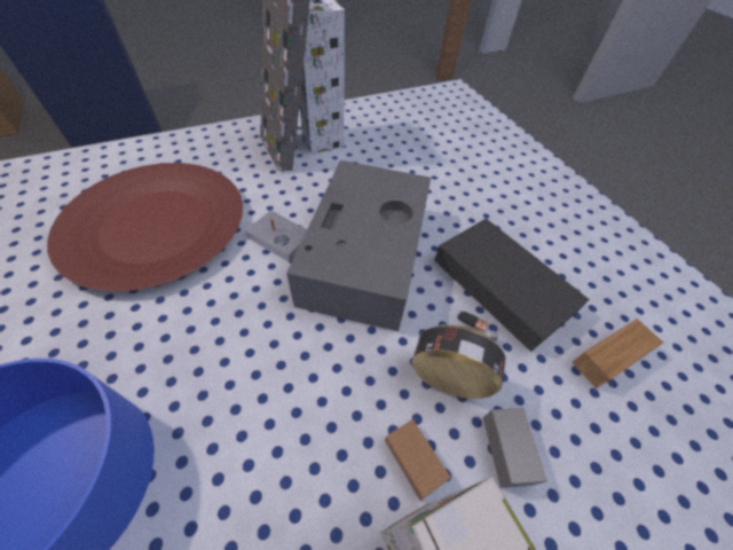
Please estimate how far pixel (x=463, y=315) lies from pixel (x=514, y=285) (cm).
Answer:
7
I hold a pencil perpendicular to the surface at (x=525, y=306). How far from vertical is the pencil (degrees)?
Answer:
0
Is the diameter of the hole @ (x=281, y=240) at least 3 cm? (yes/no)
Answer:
no
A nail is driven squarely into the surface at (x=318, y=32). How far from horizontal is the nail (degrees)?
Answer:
0
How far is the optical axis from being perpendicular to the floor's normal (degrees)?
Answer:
53
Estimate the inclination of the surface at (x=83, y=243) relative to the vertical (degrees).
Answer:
73
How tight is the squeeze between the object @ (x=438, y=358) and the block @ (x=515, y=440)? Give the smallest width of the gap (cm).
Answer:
1
